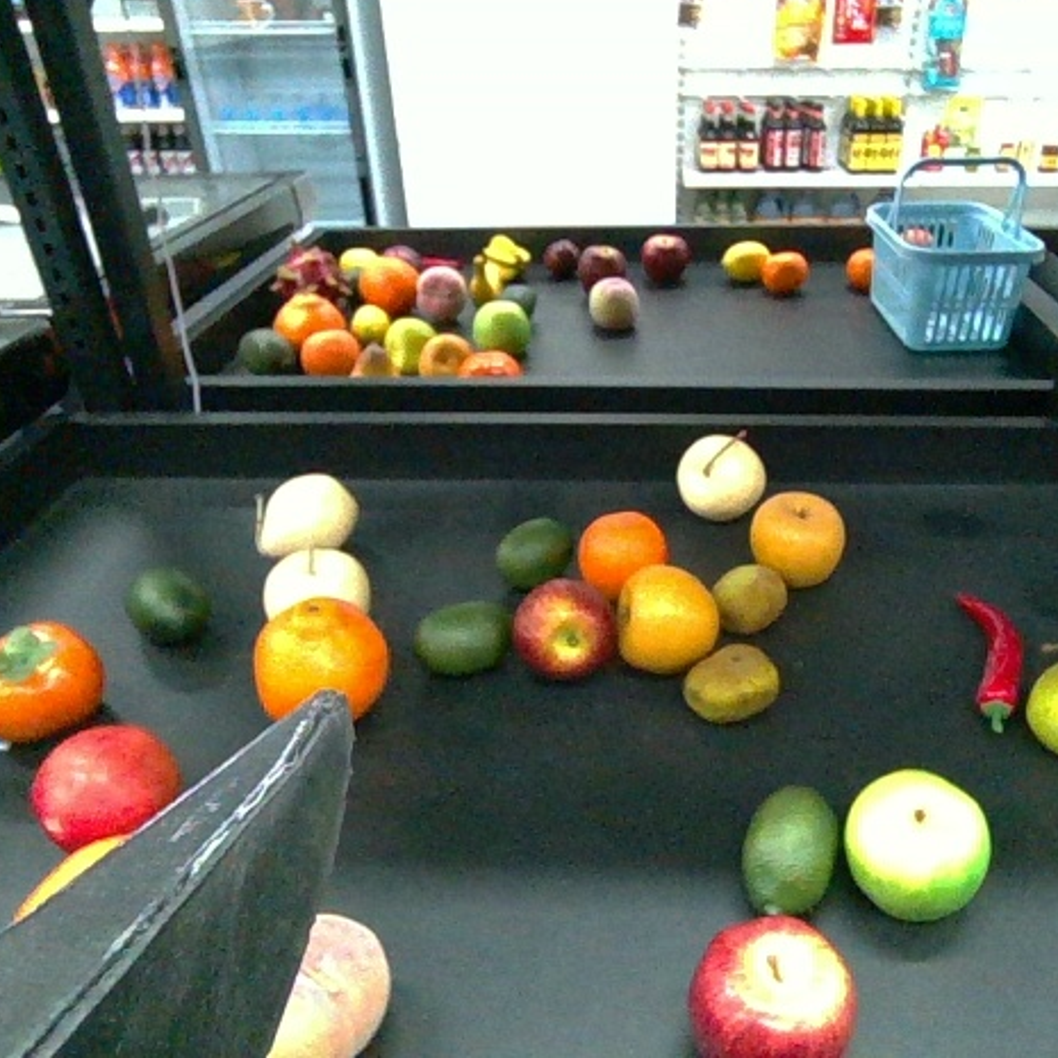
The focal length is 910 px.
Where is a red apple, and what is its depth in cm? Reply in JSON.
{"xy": [772, 990], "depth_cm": 43.6}
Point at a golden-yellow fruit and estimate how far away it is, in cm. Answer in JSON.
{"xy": [667, 617], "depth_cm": 69.8}
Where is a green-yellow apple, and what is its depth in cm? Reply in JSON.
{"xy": [918, 842], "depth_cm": 51.6}
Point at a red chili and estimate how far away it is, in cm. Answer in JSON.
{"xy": [997, 647], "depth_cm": 72.1}
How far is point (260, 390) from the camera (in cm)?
104.9
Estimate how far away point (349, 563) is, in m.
0.75
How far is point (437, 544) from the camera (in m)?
0.89
